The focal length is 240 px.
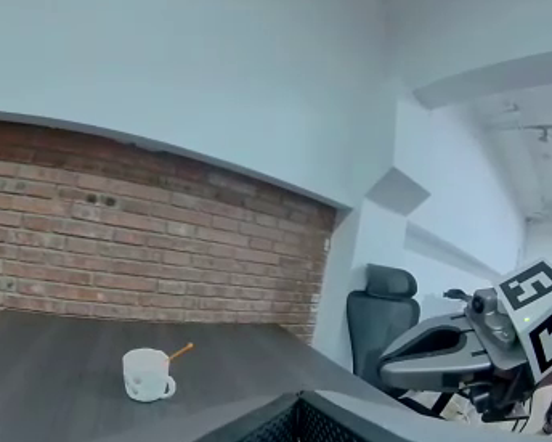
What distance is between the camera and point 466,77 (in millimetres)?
919

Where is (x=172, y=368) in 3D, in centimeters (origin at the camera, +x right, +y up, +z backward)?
(-28.9, -38.4, -55.4)

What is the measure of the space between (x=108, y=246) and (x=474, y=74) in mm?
1723

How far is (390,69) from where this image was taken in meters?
1.254

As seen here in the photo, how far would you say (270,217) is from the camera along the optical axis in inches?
44.09

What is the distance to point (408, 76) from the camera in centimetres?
117.7

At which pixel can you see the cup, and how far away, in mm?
[145,375], 400 mm

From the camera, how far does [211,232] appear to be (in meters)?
0.990

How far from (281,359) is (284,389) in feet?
0.605

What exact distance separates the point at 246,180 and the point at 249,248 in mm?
294

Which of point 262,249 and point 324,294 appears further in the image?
point 324,294

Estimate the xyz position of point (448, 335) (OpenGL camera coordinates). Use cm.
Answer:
(17.7, -11.2, -19.3)

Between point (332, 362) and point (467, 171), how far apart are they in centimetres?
223.6

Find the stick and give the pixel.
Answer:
(182, 352)

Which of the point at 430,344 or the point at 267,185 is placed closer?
the point at 430,344

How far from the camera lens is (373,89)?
1.276 meters

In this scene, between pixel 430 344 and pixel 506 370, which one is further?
pixel 430 344

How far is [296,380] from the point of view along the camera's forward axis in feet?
1.946

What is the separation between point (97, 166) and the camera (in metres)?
0.794
